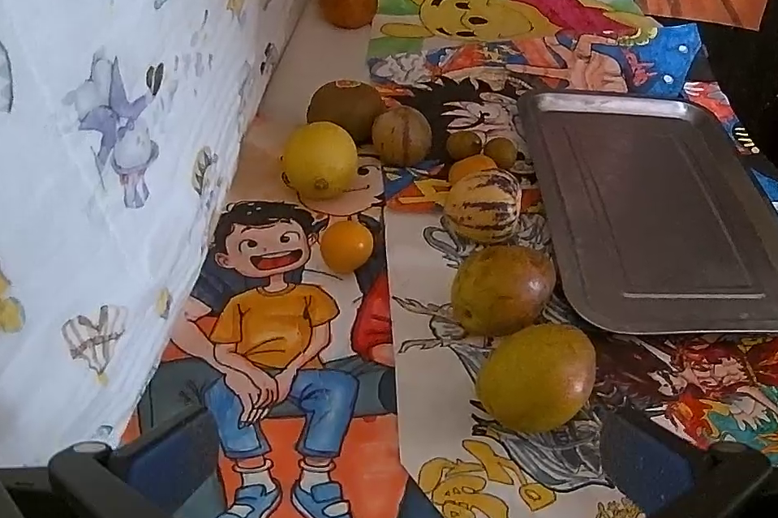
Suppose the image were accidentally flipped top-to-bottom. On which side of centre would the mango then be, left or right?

right

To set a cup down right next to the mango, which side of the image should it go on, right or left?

right

